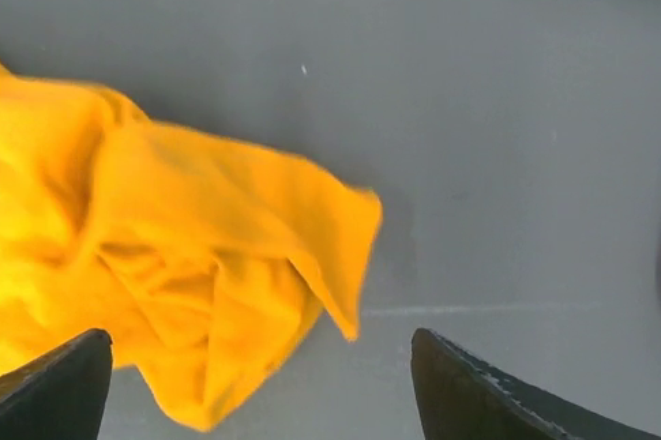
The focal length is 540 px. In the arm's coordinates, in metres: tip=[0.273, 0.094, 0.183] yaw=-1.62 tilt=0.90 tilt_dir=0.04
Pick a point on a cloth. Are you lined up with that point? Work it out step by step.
Cloth: at (33, 214)
Where the gripper would land if lowered vertically: (291, 311)
Offset right in the image: about -0.124 m
Offset up in the image: about 0.048 m
Image right, in the arm's axes = (cos(yaw), sin(yaw)) = (cos(-1.62), sin(-1.62)) = (-0.049, -0.999)
Image up, in the arm's axes = (-sin(yaw), cos(yaw)) = (0.999, -0.049)
Move = offset right * image right + offset up * image up = -0.124 * (-0.049, -0.999) + 0.048 * (0.999, -0.049) = (0.054, 0.122) m
New position = tip + move = (0.273, 0.094) + (0.054, 0.122) = (0.327, 0.216) m
Distance to move = sqrt(0.054^2 + 0.122^2) = 0.133 m
Lined up (within 0.02 m)? 0.133 >= 0.02, so no
